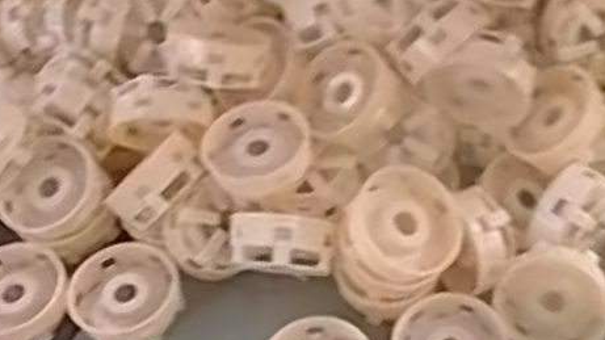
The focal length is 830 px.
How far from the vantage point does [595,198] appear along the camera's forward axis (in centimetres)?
50.2

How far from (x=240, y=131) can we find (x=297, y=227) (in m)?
0.089

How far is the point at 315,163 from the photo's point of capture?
1.789 feet

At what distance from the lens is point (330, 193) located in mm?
537

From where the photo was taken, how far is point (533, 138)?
1.766 feet

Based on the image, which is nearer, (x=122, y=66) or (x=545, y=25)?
(x=545, y=25)

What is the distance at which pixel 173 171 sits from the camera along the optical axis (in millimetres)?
530

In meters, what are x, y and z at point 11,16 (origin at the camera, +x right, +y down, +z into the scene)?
(-0.217, -0.115, 0.649)

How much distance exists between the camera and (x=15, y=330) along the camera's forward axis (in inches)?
21.02

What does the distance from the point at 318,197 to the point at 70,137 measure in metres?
0.167

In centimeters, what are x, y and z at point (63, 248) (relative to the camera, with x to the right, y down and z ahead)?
(-16.1, 5.4, 58.0)

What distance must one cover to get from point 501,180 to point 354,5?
152 mm

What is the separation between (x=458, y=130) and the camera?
56.8 cm

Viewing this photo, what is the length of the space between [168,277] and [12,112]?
0.152 m

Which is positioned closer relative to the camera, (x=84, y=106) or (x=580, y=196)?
(x=580, y=196)

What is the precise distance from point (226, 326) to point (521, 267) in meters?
0.194

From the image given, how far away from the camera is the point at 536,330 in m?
0.510

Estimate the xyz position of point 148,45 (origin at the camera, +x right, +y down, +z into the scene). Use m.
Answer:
(-0.108, -0.088, 0.603)

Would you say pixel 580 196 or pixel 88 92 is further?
pixel 88 92

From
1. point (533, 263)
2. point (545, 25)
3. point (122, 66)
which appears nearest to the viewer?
point (533, 263)

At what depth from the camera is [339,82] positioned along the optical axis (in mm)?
555

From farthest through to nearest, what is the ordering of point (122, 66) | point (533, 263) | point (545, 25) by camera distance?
point (122, 66), point (545, 25), point (533, 263)

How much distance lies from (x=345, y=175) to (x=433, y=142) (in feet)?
0.206
